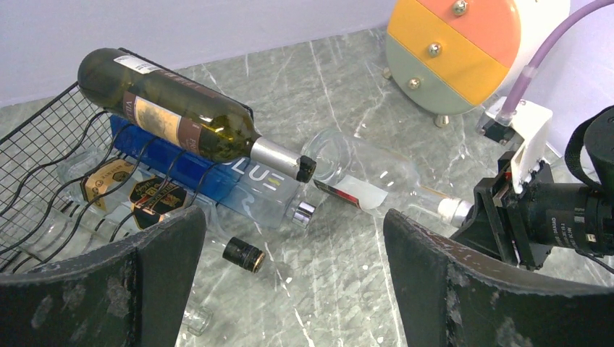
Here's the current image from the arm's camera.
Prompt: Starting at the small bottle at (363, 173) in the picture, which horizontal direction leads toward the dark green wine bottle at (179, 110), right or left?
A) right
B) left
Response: B

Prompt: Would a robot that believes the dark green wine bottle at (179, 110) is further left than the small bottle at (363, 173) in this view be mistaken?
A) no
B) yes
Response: A

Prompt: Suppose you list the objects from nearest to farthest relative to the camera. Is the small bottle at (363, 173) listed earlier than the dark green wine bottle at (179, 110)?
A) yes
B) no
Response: B

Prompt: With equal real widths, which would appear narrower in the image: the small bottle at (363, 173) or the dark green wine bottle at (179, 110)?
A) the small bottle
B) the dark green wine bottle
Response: A

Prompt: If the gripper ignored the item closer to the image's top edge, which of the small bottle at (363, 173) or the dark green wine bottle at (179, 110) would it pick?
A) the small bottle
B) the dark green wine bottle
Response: A

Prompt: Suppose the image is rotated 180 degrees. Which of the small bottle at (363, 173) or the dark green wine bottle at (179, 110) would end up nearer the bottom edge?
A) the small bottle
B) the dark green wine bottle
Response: B

